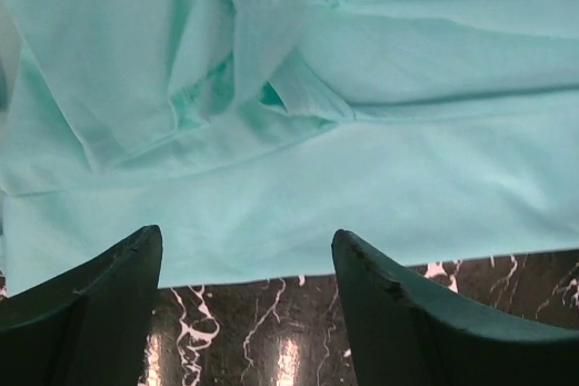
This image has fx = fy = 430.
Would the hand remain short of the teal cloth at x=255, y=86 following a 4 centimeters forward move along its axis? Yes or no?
yes
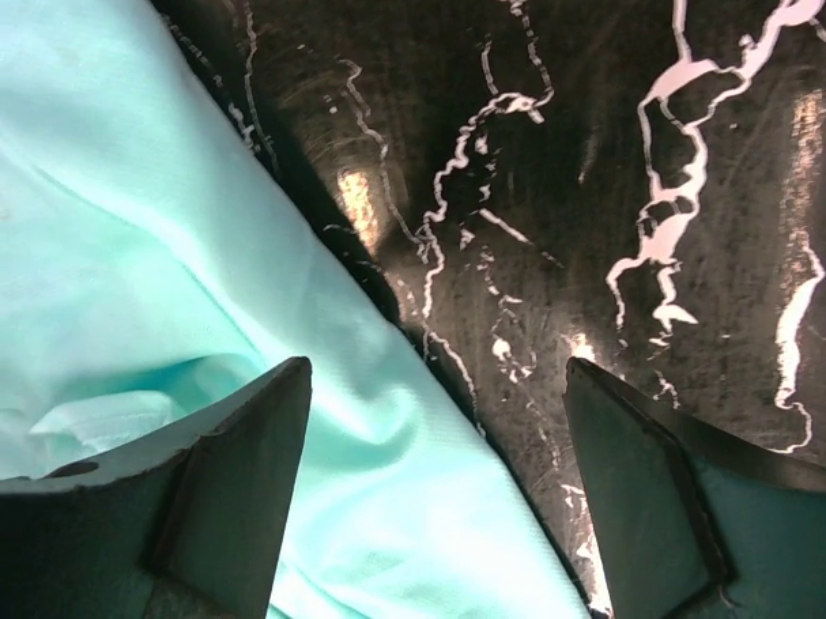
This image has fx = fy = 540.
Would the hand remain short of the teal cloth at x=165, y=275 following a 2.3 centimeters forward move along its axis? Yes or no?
yes
